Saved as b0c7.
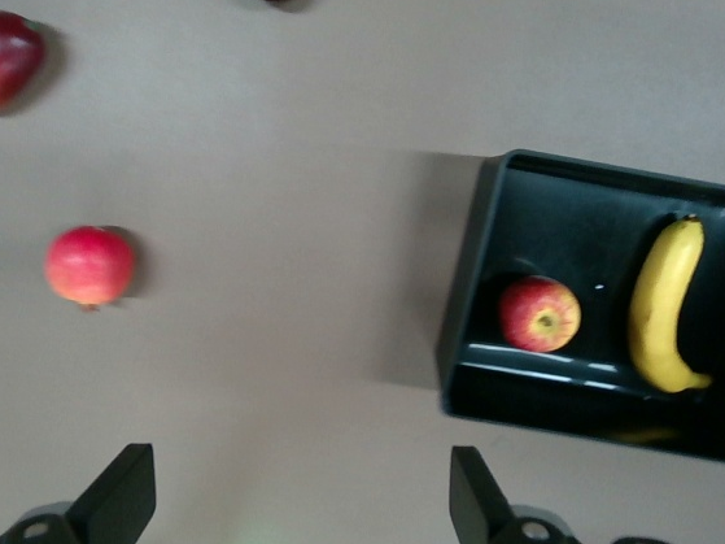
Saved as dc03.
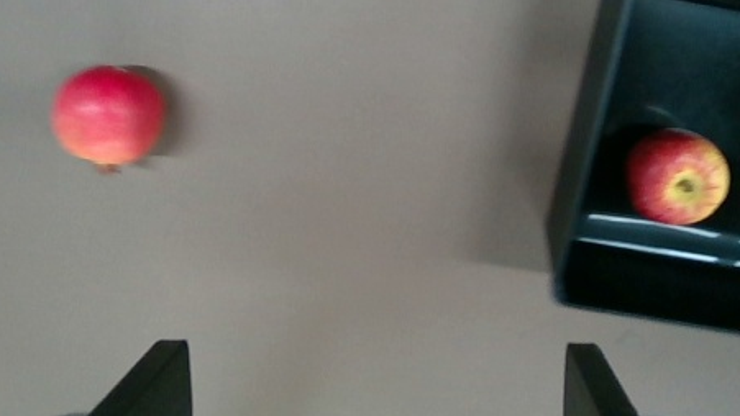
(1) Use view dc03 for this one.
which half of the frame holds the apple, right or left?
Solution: right
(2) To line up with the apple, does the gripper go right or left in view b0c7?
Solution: right
